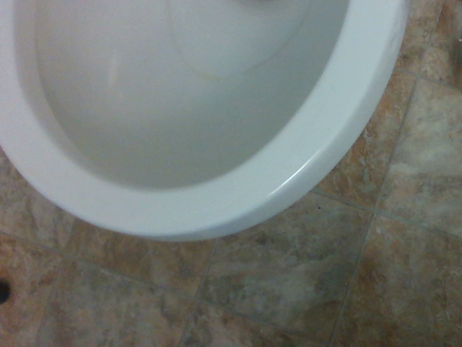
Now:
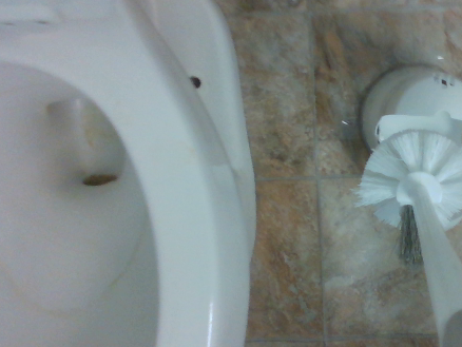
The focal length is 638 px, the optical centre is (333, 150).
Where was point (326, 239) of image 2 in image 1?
[407, 129]
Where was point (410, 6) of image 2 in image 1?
out of view
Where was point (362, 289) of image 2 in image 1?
[422, 181]
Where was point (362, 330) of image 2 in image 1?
[409, 215]
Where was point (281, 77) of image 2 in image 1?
out of view
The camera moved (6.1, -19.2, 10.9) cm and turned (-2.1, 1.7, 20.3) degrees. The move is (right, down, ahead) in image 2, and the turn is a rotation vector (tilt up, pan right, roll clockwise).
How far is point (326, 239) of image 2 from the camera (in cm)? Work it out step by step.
In image 1: (407, 129)
Lens distortion: small
Corrected for the turn = (407, 129) rotated by (2.1, -1.7, -20.3) degrees = (372, 85)
Disparity in y = 85 − 239 = -154 px
Pixels from centre = 85 − 150 = -65 px
Depth = (focal length × move down − pixels from centre × move ahead) ÷ disparity = (638 × (-19.2) − (-65) × 10.9) ÷ (-154) = (-12249.6 − (-708.5)) ÷ (-154) = -11541.1 ÷ (-154) = 74.9 cm
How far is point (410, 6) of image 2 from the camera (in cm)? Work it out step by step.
In image 1: out of view, so can't triangulate
Estimated depth ≈ 73.6 cm
